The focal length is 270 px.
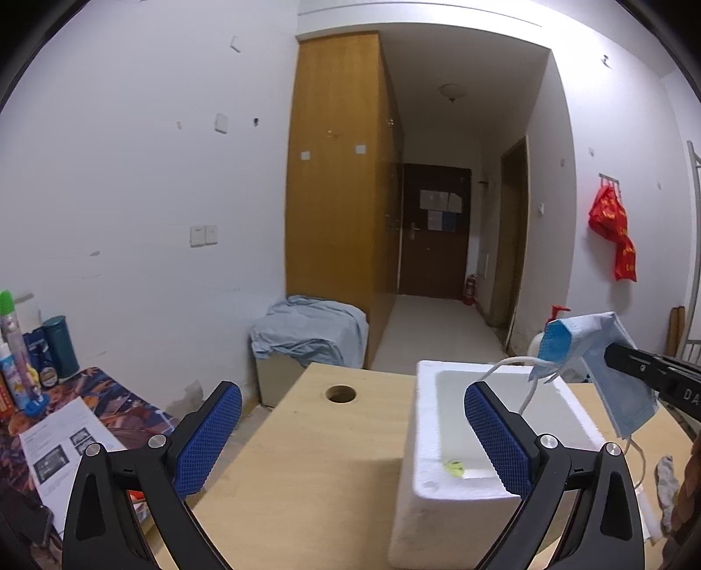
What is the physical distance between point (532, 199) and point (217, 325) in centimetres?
248.0

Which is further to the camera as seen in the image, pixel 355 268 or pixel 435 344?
pixel 435 344

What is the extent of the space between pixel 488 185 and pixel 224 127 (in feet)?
11.057

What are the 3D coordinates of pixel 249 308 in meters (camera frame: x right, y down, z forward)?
(-0.569, 0.016, 1.416)

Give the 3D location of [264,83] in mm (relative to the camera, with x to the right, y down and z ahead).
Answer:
(-510, -1298, 1115)

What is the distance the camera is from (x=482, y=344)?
8.139 feet

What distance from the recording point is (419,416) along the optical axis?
20.4 cm

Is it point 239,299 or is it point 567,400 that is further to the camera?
point 239,299

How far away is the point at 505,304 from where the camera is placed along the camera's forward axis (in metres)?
2.708

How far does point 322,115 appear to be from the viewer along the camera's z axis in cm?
145.0

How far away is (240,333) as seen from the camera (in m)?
1.354

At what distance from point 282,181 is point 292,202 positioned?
15.9cm

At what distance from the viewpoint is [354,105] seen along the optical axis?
4.556 ft

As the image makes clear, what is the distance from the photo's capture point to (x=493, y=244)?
2.974 meters

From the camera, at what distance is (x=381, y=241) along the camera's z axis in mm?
2026

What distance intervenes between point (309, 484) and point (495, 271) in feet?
10.273

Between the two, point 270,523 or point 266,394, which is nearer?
point 270,523
